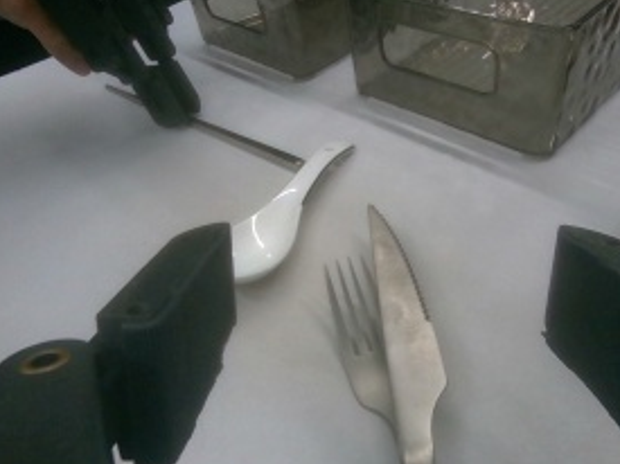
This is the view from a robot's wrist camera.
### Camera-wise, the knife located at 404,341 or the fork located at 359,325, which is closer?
The knife

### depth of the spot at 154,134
36.4 centimetres

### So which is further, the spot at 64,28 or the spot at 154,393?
The spot at 64,28

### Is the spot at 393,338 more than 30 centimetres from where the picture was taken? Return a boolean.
False

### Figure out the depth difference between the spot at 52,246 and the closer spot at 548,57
6.8 centimetres

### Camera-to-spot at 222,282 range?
9.2 centimetres

